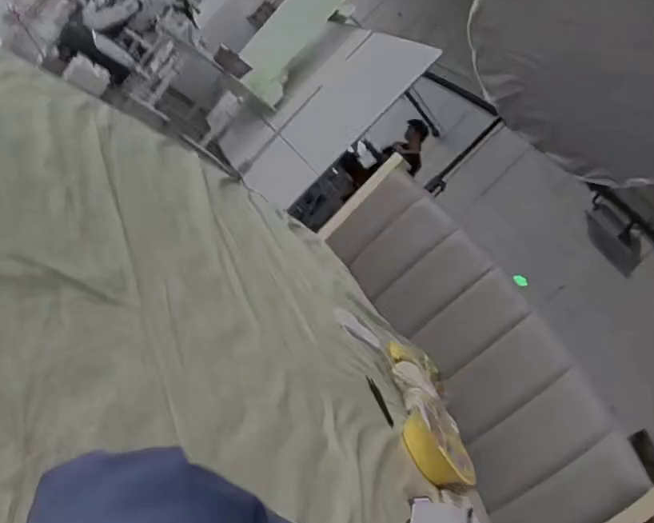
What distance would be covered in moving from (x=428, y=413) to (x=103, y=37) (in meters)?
3.865

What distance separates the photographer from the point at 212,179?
1008 mm

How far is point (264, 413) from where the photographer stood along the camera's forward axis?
42.5 cm

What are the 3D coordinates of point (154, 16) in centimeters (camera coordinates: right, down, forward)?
(-131.0, -229.1, 363.6)

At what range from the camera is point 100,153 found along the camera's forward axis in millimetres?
627

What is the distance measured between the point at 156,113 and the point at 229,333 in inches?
153.03

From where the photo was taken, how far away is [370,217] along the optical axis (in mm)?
1447

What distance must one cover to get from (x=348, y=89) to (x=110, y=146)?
298.6cm

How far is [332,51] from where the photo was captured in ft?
12.779

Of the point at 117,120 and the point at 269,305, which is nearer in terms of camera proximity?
the point at 269,305

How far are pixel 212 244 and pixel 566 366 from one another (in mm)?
813

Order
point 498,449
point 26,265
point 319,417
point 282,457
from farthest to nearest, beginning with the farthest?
point 498,449 → point 319,417 → point 282,457 → point 26,265

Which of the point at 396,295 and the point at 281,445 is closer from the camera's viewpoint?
the point at 281,445

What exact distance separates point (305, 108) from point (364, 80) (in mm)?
611

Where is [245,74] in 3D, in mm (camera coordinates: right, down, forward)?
(-604, -1669, 3880)

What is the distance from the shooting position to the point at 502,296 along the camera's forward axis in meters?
1.112

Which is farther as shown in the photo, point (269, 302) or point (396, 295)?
point (396, 295)

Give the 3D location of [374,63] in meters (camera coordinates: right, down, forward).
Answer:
(0.436, -1.479, 3.337)

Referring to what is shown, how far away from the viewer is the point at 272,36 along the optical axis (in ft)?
13.858

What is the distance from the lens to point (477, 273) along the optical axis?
46.23 inches

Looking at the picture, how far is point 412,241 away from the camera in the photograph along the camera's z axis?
1.320 metres

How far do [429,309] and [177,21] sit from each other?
400.1 centimetres

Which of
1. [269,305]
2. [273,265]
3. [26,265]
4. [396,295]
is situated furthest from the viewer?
[396,295]
